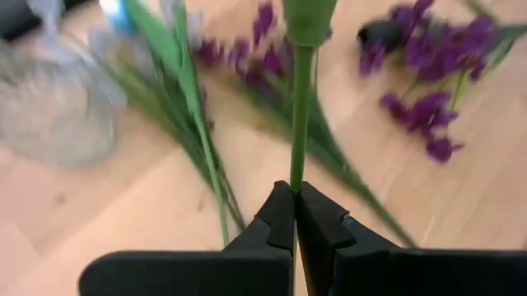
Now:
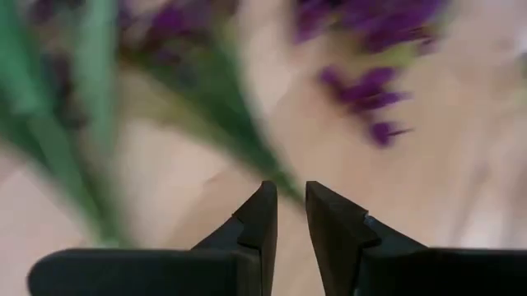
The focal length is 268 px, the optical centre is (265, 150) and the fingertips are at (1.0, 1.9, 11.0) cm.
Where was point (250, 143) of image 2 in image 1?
[325, 149]
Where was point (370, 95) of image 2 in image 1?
[426, 116]
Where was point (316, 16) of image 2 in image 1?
[380, 54]
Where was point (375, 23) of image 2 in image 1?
[428, 57]
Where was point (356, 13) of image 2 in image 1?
[414, 51]
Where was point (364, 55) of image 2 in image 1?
[421, 85]
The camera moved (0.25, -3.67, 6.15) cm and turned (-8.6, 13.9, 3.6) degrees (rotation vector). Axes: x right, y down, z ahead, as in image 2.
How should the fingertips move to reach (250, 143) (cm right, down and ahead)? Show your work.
Match in image 1: (325, 149)
Lens distortion: small
With the camera's turn undone = (325, 149) rotated by (8.6, -13.9, -3.6) degrees = (258, 107)
Parallax in y = 107 − 143 = -36 px
Pixels from centre = 107 − 150 = -43 px
Depth = (focal length × move down − pixels from centre × move ahead) / parallax = (268 × (-3.67) − (-43) × 6.15) / (-36) = (-983.56 − (-264.45)) / (-36) = -719.11 / (-36) = 20.0 cm
Right of the camera = (x − centre x) × depth / focal length = (250 − 265) × 20.0 / 268 = -1.1 cm
Down from the camera = (y − centre y) × depth / focal length = (143 − 150) × 20.0 / 268 = -0.5 cm
From the fingertips = (right, down, depth) − fingertips = (-1.1, -0.5, 20.0) − (1.0, 1.9, 11.0) = (-2.1, -2.4, 9.0) cm
Would the fingertips close on that exact spot? no
